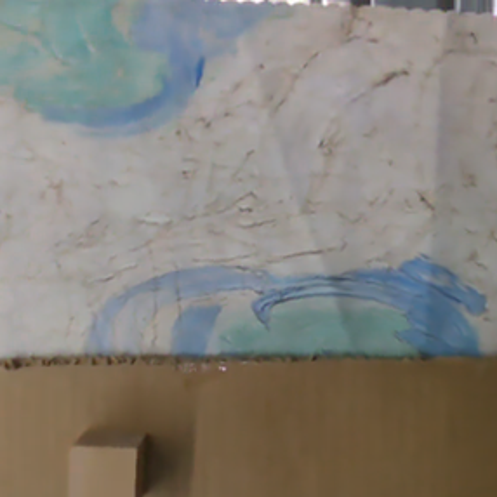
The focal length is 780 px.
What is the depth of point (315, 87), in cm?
38.3
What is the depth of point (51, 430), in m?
0.396
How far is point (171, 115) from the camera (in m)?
0.385
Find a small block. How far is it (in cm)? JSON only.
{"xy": [108, 450], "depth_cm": 36.7}
